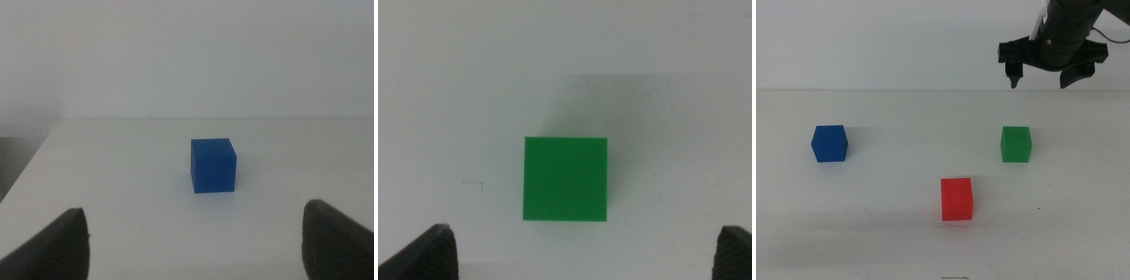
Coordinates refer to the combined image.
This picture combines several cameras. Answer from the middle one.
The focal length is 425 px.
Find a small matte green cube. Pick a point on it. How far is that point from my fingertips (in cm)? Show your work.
Where the fingertips would meet: pixel (582, 259), depth ~ 11.9 cm
Small matte green cube: pixel (565, 191), depth ~ 24.7 cm
Ahead = object depth - fingertip depth = 24.7 - 11.9 = 12.8 cm
Right of the fingertips ~ -0.1 cm
Down from the fingertips ~ -0.5 cm
Total distance = sqrt(ahead**2 + right**2 + down**2) = sqrt(12.8**2 + (-0.1)**2 + (-0.5)**2) = 12.8 cm
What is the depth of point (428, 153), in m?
0.303
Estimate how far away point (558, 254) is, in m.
0.292
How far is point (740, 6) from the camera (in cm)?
31.0
